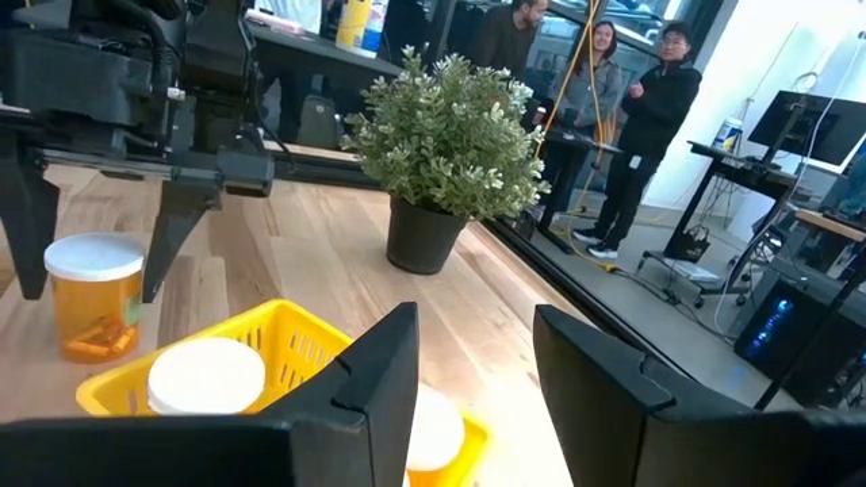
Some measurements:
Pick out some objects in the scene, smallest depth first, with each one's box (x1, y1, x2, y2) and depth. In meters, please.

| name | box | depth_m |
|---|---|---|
| yellow cylindrical container | [45, 234, 145, 364] | 0.232 |
| yellow plastic basket | [76, 300, 490, 487] | 0.262 |
| potted plant | [344, 49, 549, 275] | 0.393 |
| black standing desk | [14, 0, 402, 88] | 1.058 |
| black computer tower | [735, 258, 866, 407] | 2.286 |
| black computer monitor | [748, 91, 866, 165] | 2.595 |
| black standing desk | [637, 141, 797, 308] | 2.769 |
| black standing desk | [537, 129, 621, 254] | 2.826 |

